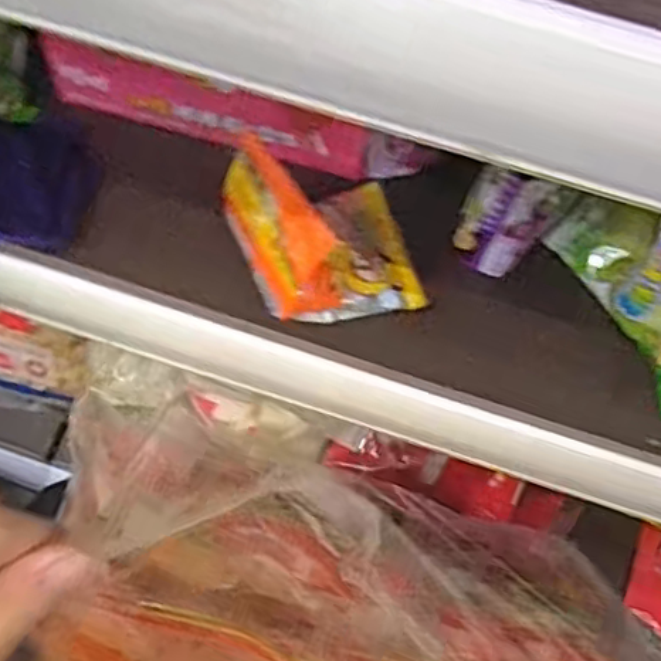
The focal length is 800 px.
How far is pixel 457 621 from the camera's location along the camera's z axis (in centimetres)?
36.5

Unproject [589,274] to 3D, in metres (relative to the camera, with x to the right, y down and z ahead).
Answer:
(0.145, -0.029, 0.466)

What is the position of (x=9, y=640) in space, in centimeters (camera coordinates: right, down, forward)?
(-9.4, 9.0, 21.9)

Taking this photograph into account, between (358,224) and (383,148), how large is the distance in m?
0.048

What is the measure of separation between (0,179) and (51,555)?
1.051 feet

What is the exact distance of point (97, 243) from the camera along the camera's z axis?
523 mm

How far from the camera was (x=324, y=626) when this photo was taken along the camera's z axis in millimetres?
302

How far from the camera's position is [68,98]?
0.500 meters

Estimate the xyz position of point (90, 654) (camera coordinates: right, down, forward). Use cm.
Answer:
(-10.5, 14.1, 32.7)

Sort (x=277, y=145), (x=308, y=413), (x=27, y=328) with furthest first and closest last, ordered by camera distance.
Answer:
(x=27, y=328), (x=308, y=413), (x=277, y=145)

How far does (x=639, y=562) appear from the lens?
0.712 metres

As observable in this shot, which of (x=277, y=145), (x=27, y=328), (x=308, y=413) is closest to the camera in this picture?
(x=277, y=145)

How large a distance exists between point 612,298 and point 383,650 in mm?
250

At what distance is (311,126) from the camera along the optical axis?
47.1cm

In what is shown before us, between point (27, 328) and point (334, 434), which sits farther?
point (27, 328)

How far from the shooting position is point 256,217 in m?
0.433

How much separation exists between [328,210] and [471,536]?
218mm

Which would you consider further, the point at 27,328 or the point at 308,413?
the point at 27,328

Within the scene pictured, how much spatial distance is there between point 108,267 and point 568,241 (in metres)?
0.285

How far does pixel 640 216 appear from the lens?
45.2cm

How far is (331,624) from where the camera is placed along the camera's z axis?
304mm

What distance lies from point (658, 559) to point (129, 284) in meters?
0.526
